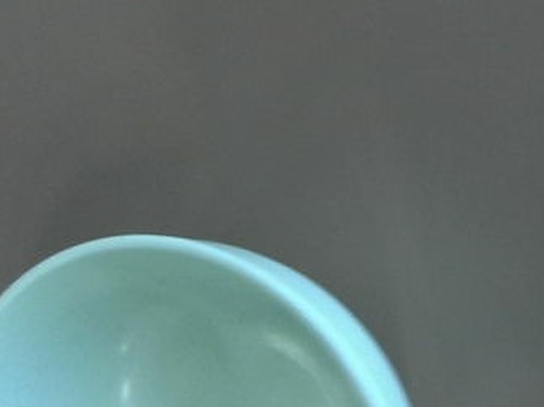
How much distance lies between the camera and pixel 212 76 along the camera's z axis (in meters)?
0.232

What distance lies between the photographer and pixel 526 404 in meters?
0.203

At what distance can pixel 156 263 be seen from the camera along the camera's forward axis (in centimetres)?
20.2

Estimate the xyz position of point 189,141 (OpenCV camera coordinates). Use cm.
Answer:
(-2.5, -1.9, 23.8)

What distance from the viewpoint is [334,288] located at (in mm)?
223

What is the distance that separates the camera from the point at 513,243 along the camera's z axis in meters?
0.199

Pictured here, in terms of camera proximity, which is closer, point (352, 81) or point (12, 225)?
point (352, 81)

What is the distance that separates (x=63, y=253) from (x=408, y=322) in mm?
93

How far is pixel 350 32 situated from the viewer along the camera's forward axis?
0.211m

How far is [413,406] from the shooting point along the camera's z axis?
21.6cm

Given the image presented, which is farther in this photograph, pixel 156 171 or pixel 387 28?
pixel 156 171

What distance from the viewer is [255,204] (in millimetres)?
231

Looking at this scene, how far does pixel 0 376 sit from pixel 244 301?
0.205 feet

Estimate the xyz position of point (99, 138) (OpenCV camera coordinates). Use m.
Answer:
(-0.055, -0.021, 0.252)

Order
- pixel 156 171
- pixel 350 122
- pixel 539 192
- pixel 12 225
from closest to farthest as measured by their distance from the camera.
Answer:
pixel 539 192 → pixel 350 122 → pixel 156 171 → pixel 12 225

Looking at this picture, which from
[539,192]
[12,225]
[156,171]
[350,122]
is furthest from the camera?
[12,225]

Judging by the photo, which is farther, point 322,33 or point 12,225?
point 12,225

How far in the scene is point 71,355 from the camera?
212mm

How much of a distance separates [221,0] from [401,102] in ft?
0.211

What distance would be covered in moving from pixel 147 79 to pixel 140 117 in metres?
0.012

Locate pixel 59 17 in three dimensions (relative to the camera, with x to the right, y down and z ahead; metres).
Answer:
(-0.069, -0.061, 0.253)

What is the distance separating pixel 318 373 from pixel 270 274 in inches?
1.16
